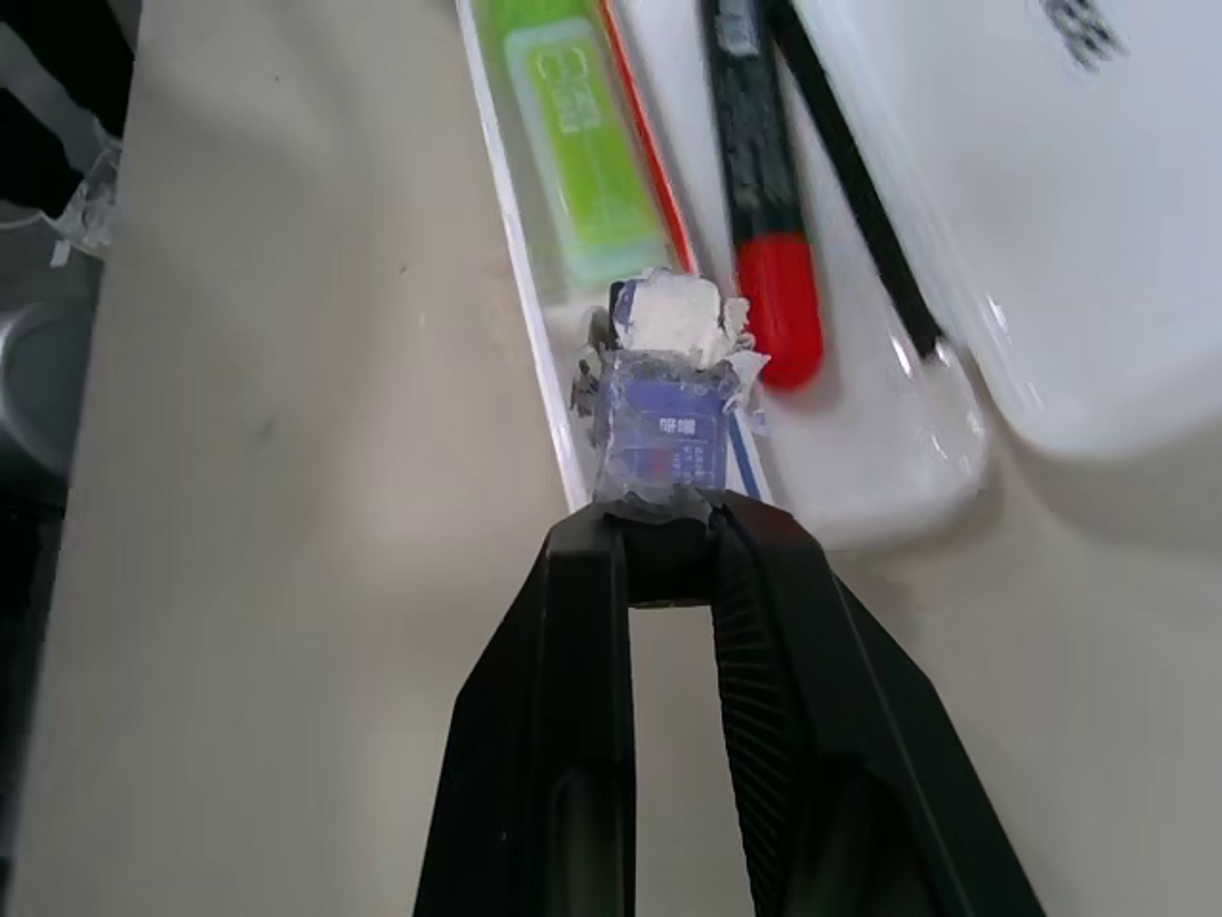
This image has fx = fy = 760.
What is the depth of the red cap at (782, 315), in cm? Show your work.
True span ≈ 3.6 cm
Edges: (769, 235), (794, 388)
Span in pixels = √((794 − 769)² + (388 − 235)²) = 155 px
Distance = focal length × true span ÷ span in pixels = 760 × 3.6 ÷ 155 = 17.7 cm
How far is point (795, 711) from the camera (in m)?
0.06
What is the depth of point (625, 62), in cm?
20.2
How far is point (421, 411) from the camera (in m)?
0.18
